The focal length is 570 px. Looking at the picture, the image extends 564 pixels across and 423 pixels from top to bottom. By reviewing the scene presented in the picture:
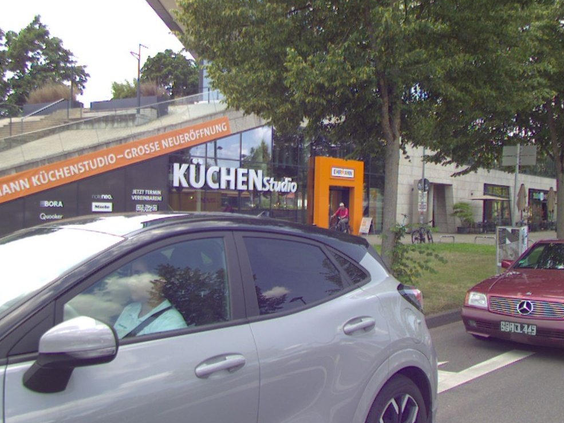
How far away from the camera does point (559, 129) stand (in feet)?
59.8

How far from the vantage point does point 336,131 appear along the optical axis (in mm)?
10521

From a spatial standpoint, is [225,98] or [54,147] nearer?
[225,98]

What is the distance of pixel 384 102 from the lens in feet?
32.6

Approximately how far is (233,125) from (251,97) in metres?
16.1

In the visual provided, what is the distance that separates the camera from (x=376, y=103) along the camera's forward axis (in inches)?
394

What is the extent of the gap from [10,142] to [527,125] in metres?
19.4

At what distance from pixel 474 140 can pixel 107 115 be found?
50.6 feet

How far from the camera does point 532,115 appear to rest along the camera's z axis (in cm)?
1914

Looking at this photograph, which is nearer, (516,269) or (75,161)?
(516,269)

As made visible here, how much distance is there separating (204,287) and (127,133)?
65.8ft

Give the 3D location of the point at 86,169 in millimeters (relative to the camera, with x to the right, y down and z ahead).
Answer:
(-7331, -1534, 20586)

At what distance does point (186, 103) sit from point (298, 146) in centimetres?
2718

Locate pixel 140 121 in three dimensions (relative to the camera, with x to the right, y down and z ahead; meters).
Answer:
(-6.29, -3.85, 24.74)

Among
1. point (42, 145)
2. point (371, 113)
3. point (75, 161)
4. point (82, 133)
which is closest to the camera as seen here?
point (371, 113)

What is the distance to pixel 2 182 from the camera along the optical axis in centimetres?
1844

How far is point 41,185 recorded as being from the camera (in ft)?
63.6

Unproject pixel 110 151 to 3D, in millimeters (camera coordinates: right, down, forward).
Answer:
(-6599, -2223, 21311)

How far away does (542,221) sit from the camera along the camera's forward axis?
5188cm

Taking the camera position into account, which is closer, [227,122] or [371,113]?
[371,113]

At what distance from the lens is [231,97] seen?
9.67 meters

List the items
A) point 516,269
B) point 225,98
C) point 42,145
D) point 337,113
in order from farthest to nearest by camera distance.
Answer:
point 42,145
point 337,113
point 225,98
point 516,269

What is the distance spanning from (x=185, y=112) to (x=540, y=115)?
1488 cm
